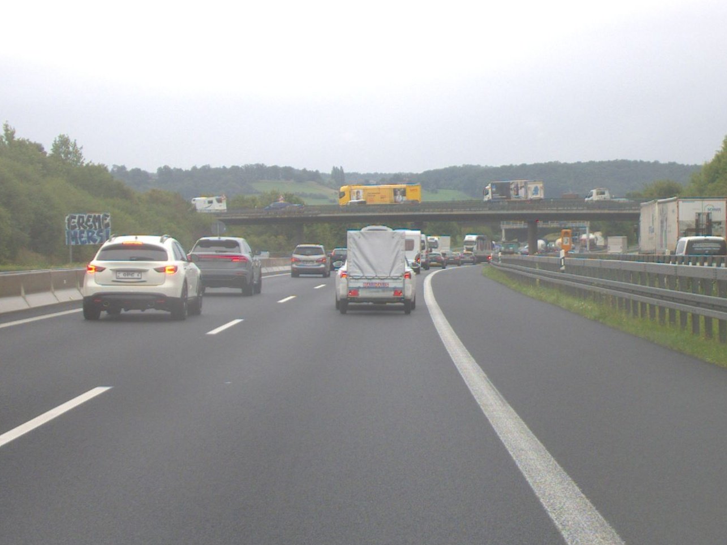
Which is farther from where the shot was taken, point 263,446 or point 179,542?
point 263,446

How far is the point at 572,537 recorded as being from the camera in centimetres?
997

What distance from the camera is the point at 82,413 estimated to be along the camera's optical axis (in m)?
17.4

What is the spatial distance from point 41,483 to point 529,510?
325cm

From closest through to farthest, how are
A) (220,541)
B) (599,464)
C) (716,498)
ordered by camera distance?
(220,541)
(716,498)
(599,464)

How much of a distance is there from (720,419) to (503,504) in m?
5.98

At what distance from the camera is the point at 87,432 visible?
1541 centimetres

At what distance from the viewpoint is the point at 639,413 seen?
58.0 ft

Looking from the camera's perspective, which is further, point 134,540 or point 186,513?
point 186,513

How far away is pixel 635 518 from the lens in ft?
36.4

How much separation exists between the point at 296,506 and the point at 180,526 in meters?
0.89

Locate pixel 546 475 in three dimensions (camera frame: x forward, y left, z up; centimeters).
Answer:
(1277, -121, -133)

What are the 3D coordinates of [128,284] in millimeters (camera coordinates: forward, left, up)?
(36327, 4404, -230)

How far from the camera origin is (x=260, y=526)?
34.1 feet

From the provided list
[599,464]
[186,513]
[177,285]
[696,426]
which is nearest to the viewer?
[186,513]

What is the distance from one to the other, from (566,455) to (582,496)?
7.21ft

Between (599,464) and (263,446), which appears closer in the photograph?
(599,464)

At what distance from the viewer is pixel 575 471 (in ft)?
42.9

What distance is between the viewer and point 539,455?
45.7ft

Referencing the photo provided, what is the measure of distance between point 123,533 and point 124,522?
372mm

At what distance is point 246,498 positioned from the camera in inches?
457

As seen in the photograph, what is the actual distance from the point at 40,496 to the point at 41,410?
5994 millimetres

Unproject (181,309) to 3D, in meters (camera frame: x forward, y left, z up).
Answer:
(37.48, 3.51, -0.71)
